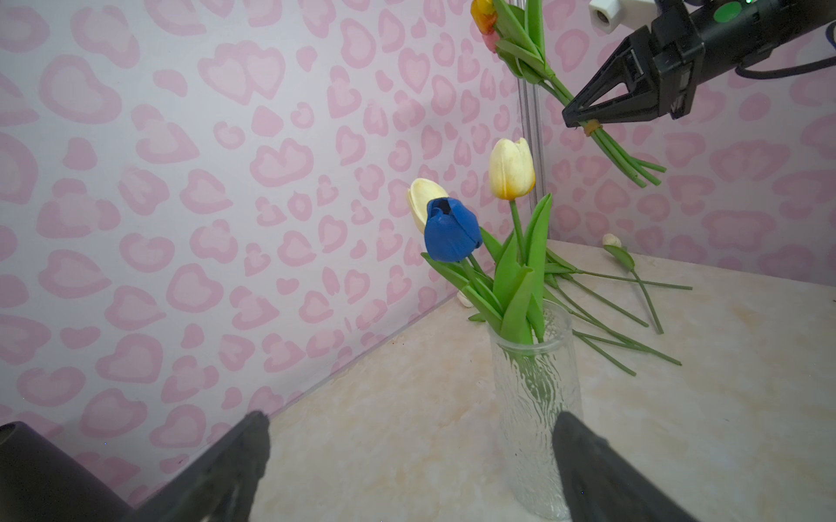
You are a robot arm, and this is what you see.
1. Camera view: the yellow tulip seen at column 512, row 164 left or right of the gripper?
right
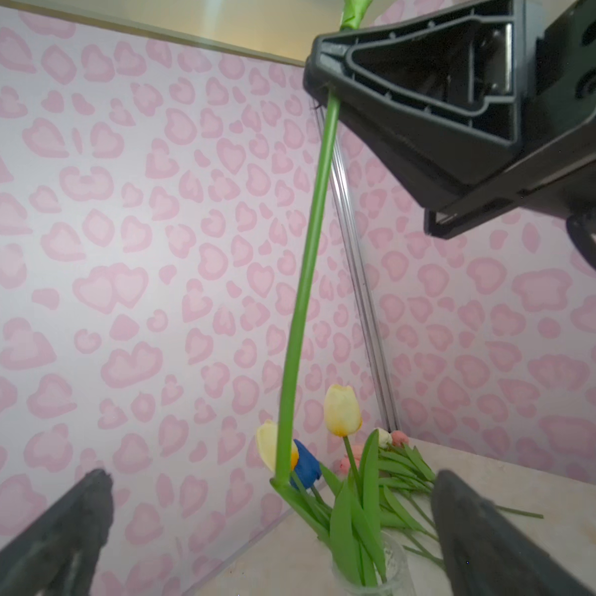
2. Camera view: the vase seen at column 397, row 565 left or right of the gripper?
right
